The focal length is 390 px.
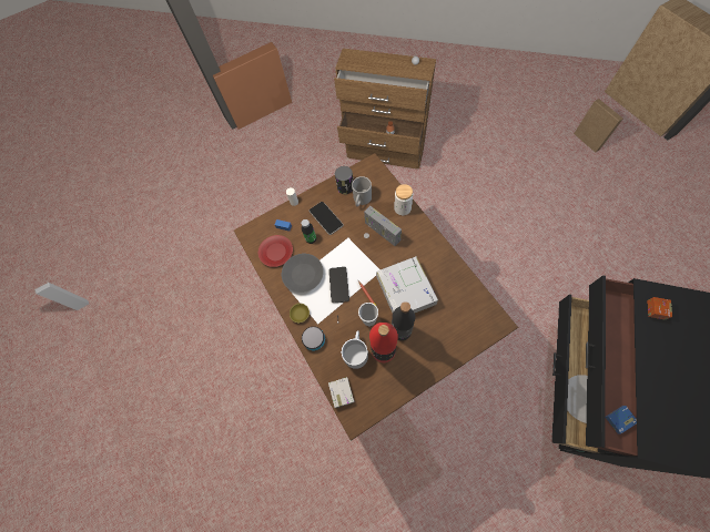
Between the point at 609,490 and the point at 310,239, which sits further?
the point at 609,490

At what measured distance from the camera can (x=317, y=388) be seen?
2.273m

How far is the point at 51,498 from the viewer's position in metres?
2.138

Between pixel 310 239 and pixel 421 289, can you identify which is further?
pixel 310 239

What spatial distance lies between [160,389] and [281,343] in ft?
2.493

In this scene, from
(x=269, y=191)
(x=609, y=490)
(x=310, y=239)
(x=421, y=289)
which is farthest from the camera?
(x=269, y=191)

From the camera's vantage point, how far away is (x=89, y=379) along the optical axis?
2.384m

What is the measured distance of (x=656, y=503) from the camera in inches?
76.57

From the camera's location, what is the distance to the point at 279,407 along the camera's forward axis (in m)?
2.246

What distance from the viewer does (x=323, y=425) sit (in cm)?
219.3

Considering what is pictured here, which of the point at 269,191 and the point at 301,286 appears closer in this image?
the point at 301,286

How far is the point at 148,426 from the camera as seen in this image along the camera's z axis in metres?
2.253

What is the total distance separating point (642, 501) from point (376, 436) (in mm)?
1355

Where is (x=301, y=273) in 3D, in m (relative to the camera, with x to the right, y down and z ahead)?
(-0.216, 0.029, 1.571)

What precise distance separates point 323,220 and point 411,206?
1.218ft

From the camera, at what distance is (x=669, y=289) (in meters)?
1.671

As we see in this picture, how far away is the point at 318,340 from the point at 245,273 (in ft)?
4.371

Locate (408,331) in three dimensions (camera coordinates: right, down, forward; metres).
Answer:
(0.184, 0.226, 1.336)

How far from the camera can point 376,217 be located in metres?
1.543

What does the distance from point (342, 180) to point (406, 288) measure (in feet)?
1.724

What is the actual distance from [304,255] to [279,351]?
1005mm

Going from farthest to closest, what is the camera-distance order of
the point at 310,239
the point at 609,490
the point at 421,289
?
the point at 609,490 > the point at 310,239 > the point at 421,289

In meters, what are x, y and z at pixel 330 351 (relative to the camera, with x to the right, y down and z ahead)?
(-0.092, 0.317, 1.442)
